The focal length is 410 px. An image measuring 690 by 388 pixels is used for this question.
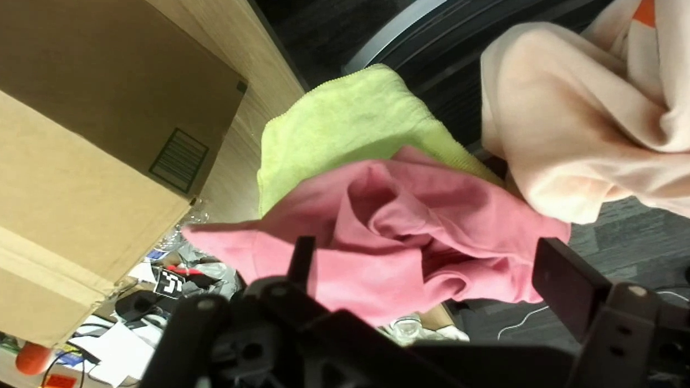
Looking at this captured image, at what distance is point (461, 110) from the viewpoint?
0.532 meters

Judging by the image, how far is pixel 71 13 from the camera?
0.399m

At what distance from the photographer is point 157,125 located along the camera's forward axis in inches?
15.48

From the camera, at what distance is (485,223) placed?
0.203 metres

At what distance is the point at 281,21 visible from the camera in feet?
3.997

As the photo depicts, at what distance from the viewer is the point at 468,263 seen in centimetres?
21.2

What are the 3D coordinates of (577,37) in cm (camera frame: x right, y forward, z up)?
(10.3, 17.9, 7.0)

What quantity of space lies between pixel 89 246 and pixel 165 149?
0.126 meters

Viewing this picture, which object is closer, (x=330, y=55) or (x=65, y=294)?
(x=65, y=294)

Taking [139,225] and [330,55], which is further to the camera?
[330,55]

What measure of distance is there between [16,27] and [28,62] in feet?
0.130

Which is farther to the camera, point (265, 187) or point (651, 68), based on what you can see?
point (265, 187)

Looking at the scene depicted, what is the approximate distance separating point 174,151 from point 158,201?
5.3cm

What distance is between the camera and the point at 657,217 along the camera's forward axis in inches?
66.92

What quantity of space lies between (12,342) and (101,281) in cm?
80.3

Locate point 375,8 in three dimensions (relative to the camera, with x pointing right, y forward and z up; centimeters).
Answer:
(8.9, 118.7, 54.2)

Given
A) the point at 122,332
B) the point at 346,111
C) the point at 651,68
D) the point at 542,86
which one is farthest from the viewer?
the point at 122,332

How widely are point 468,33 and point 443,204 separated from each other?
0.535m

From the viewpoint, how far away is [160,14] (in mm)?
510

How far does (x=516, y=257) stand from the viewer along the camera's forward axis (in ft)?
0.673

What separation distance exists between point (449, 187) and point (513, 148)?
37 millimetres

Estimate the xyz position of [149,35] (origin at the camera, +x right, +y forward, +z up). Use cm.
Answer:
(-22.3, 46.7, 18.1)

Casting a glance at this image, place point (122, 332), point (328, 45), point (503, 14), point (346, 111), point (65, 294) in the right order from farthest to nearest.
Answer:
point (328, 45)
point (122, 332)
point (503, 14)
point (65, 294)
point (346, 111)
